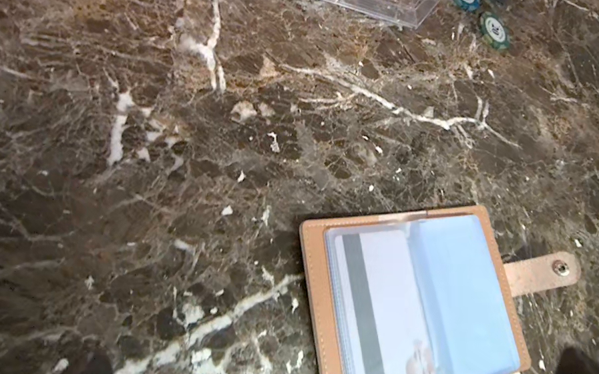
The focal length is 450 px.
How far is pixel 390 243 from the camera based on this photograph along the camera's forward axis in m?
0.28

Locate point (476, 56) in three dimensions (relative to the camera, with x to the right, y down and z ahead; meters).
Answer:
(0.166, -0.115, 0.399)

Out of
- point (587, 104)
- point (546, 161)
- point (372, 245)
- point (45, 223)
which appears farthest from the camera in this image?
point (587, 104)

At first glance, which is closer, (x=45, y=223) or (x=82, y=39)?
(x=45, y=223)

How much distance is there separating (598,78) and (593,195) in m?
0.16

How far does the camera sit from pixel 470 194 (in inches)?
13.53

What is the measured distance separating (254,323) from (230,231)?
46mm

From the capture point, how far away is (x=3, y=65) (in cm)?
22.3

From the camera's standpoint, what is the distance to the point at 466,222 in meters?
0.32

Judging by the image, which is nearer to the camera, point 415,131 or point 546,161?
point 415,131

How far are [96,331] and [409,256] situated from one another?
0.17 metres

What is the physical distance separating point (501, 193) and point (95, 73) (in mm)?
303

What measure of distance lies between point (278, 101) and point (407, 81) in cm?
11.9

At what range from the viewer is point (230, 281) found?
0.804 feet

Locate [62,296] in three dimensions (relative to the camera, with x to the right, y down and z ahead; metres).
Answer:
(-0.102, 0.042, 0.212)

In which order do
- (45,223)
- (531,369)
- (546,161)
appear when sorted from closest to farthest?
1. (45,223)
2. (531,369)
3. (546,161)

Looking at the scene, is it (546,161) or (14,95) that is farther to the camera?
(546,161)

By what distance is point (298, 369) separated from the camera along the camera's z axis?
0.817 feet

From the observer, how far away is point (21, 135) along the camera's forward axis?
22.0 cm

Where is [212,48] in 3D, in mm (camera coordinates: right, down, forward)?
(-54, -83, 278)

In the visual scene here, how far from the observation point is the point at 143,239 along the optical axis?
0.761ft

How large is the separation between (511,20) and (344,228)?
0.33 metres

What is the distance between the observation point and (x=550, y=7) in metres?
0.49
